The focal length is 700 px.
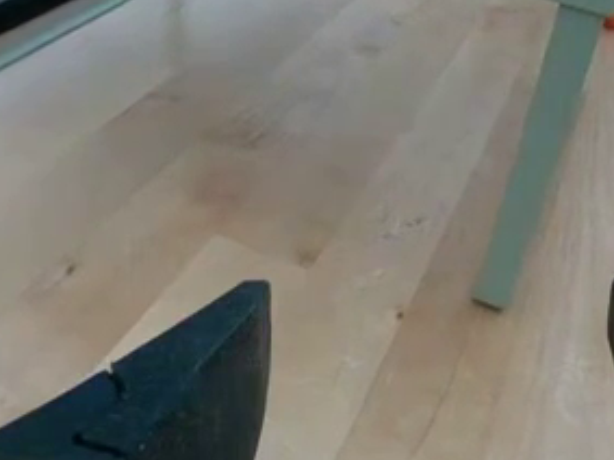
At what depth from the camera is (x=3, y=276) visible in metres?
0.295

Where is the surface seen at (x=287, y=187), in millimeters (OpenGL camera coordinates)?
(-9, 22, -353)

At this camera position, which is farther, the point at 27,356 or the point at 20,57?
the point at 20,57

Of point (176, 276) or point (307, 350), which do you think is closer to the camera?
point (307, 350)

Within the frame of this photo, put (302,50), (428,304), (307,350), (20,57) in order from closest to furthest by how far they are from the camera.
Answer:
(307,350) → (428,304) → (20,57) → (302,50)

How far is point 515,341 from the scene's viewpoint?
0.290m

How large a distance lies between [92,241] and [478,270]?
0.167 meters

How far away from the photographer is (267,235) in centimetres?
32.5

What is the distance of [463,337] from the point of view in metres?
0.290

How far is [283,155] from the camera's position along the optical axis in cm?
37.3

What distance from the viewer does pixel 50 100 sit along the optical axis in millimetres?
393

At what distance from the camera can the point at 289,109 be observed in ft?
1.335

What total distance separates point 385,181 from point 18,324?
0.600 ft

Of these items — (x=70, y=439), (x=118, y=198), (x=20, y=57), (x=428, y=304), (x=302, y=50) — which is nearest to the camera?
(x=70, y=439)

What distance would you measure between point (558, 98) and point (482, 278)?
9.2 centimetres

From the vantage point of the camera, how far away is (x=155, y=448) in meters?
0.068

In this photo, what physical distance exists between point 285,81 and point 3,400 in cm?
24.8

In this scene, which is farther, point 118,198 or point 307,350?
point 118,198

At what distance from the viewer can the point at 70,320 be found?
11.07 inches

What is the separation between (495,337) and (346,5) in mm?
318

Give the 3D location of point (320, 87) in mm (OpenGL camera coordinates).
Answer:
(9, 87, -427)

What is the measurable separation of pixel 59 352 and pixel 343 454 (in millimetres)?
110

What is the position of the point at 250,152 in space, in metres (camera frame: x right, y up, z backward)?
(-0.029, 0.041, -0.373)
